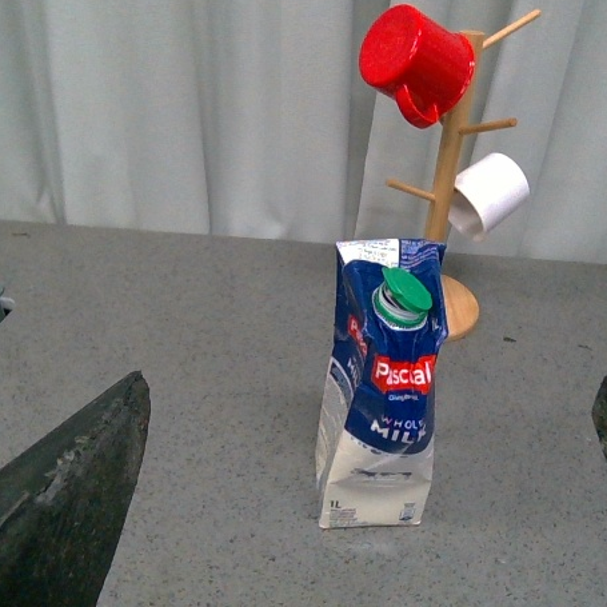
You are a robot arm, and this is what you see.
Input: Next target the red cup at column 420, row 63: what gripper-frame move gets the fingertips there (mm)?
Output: Right by 69 mm / up by 17 mm / forward by 362 mm
